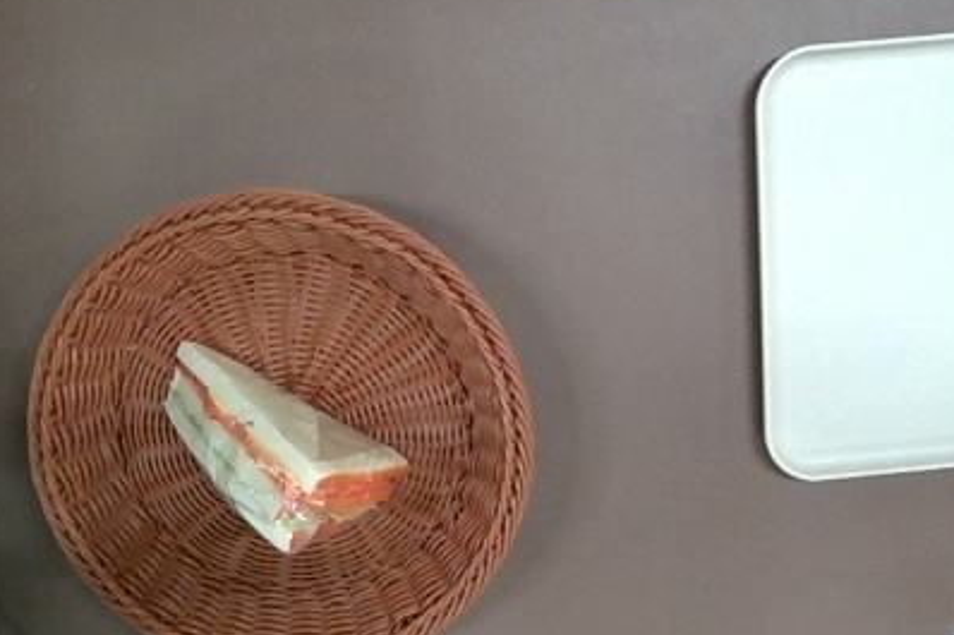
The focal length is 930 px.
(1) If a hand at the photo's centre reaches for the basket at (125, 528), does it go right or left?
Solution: Left.
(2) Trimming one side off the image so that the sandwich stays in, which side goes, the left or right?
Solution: Right.
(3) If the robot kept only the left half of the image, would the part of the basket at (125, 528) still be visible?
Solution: Yes.
